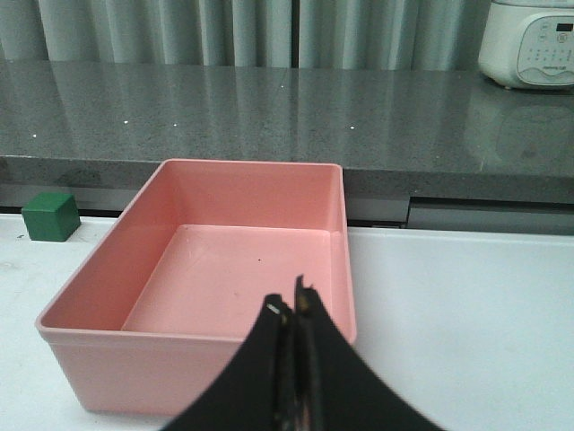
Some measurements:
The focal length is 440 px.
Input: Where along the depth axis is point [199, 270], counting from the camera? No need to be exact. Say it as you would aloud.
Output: fifty-five centimetres
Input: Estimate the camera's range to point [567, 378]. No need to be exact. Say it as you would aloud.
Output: forty-one centimetres
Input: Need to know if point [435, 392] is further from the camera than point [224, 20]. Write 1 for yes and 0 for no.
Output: 0
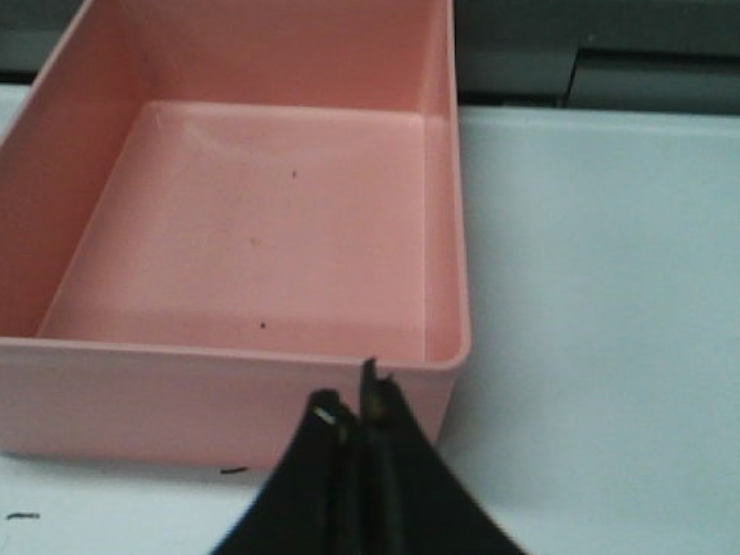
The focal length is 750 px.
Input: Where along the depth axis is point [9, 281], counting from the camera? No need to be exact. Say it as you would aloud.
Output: thirty-nine centimetres
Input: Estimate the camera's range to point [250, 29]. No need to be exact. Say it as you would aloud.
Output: fifty-three centimetres
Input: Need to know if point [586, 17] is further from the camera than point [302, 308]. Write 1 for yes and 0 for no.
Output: 1
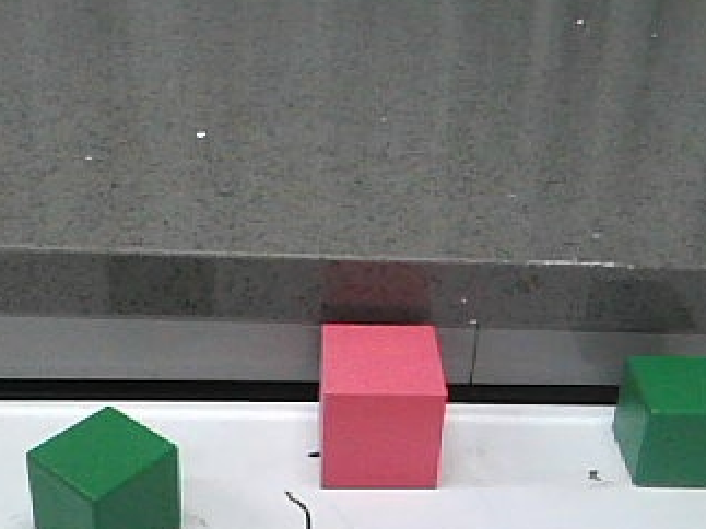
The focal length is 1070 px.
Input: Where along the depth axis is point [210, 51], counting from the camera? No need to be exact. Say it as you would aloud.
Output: eighty-one centimetres
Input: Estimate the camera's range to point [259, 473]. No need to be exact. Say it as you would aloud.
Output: fifty-four centimetres
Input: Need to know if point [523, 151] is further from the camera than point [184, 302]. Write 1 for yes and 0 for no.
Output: 1
